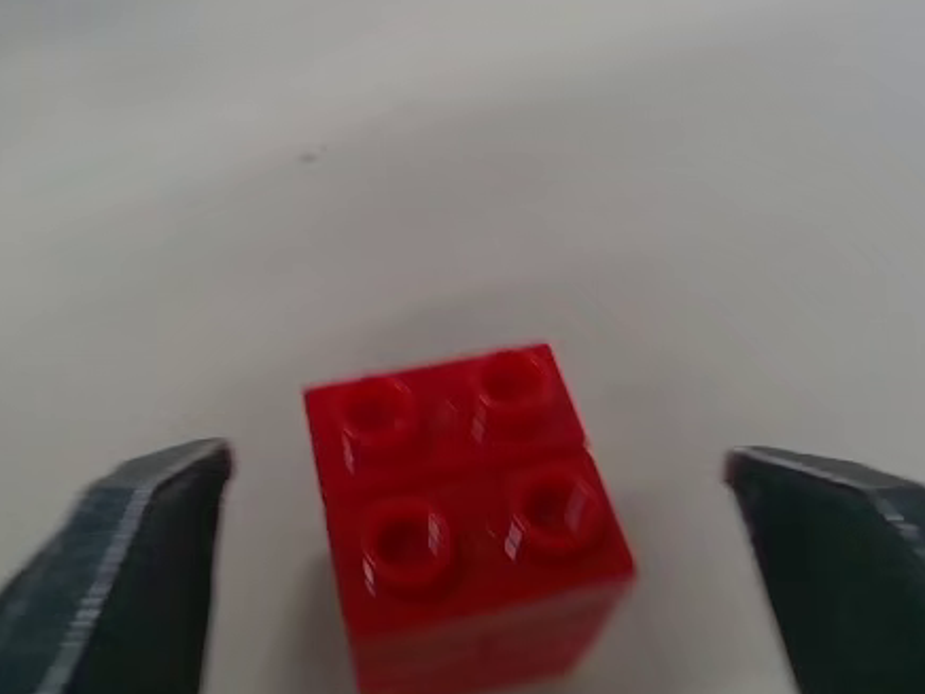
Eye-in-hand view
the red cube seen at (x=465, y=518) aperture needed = 3.2 cm
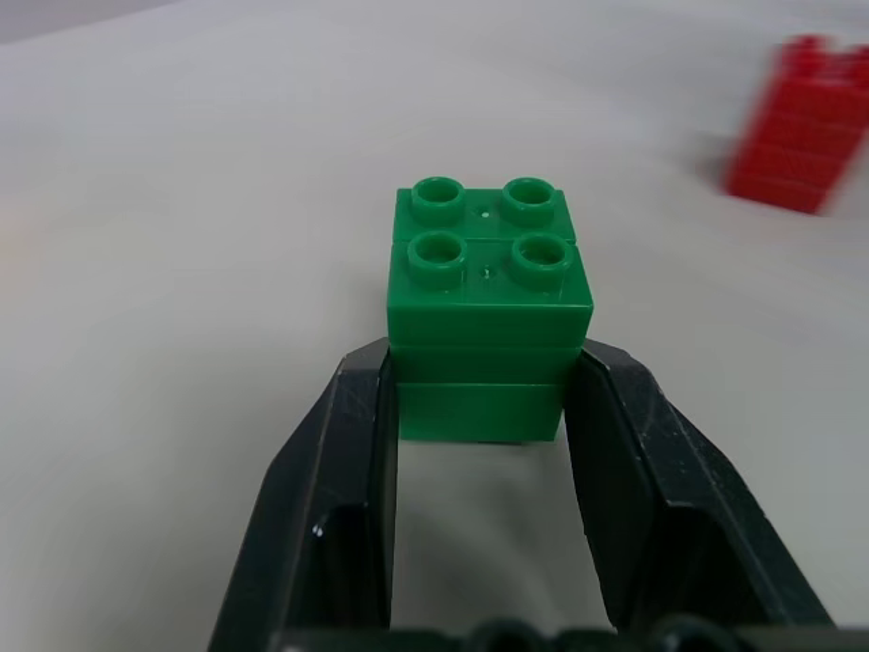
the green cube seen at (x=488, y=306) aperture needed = 3.1 cm
